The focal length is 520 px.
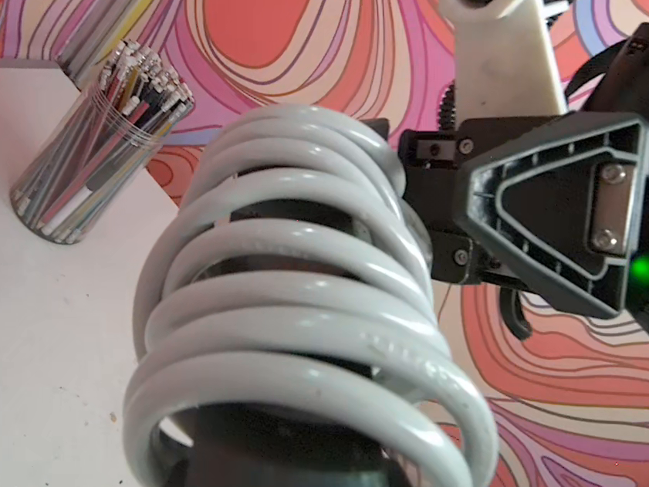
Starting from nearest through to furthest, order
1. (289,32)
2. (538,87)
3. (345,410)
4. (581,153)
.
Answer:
1. (345,410)
2. (581,153)
3. (538,87)
4. (289,32)

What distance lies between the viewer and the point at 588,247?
0.638ft

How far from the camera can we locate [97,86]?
43.6 centimetres

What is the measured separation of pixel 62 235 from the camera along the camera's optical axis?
487mm

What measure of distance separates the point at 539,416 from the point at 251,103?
57.4cm

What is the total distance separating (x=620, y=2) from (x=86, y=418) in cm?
69.2

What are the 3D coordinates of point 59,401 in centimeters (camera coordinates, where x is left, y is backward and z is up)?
(20.6, -39.3, -11.4)

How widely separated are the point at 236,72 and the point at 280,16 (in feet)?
0.314

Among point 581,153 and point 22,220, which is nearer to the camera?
point 581,153

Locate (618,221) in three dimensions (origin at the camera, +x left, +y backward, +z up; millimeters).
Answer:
(-102, -192, 8)

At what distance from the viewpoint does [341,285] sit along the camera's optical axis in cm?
10.2

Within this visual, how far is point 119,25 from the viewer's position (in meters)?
0.730

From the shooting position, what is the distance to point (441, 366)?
9.2 centimetres

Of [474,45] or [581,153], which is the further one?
[474,45]

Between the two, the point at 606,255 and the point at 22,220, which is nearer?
the point at 606,255

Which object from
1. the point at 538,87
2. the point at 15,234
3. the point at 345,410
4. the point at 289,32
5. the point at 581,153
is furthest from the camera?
the point at 289,32

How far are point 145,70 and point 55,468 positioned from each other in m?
0.308

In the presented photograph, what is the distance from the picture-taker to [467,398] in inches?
3.75

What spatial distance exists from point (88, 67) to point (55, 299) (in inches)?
17.71

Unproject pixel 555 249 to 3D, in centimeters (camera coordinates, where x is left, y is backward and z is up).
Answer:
(-8.0, -19.2, -0.1)

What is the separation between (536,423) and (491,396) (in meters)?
0.069

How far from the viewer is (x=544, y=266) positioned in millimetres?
185

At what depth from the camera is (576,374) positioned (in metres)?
0.748
